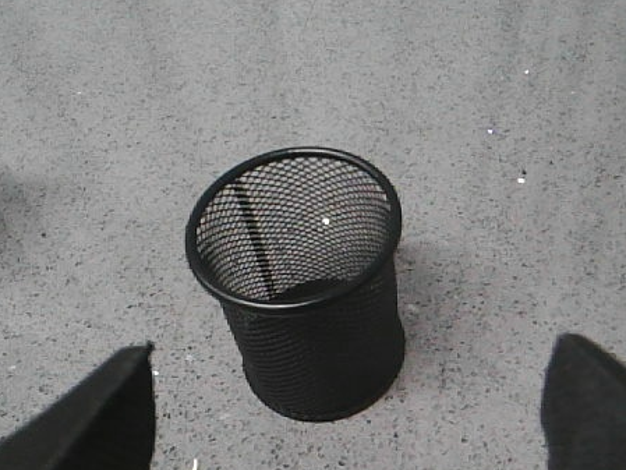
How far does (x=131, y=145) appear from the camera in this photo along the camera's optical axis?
0.481 meters

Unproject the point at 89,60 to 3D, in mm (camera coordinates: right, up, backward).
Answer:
(-180, 141, -561)

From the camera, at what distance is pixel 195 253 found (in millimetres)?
278

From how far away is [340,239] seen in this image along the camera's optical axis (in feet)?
1.104

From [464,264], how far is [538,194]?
0.230ft

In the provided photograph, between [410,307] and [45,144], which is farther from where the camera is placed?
[45,144]

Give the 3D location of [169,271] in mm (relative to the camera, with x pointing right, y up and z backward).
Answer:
(-82, -21, -400)

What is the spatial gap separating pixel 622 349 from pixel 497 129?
17.4cm

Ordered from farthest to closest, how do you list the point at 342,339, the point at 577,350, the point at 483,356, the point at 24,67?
1. the point at 24,67
2. the point at 483,356
3. the point at 342,339
4. the point at 577,350

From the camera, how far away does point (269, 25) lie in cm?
56.1

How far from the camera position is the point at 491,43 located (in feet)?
1.663

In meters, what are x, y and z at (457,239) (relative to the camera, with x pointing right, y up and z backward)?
(0.083, -0.002, -0.386)

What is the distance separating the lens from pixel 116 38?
57.8 cm

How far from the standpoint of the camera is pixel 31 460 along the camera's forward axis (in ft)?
0.266

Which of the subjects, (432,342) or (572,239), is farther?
(572,239)

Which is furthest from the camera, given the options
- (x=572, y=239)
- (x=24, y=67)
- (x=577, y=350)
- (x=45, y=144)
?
(x=24, y=67)

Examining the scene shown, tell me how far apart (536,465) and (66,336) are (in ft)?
0.809

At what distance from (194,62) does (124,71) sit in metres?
0.055

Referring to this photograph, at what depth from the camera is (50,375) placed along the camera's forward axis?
363 millimetres

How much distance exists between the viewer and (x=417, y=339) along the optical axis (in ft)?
1.138

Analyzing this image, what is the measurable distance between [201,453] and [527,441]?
0.148 meters

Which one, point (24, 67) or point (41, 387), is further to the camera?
point (24, 67)

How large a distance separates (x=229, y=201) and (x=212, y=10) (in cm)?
33.7
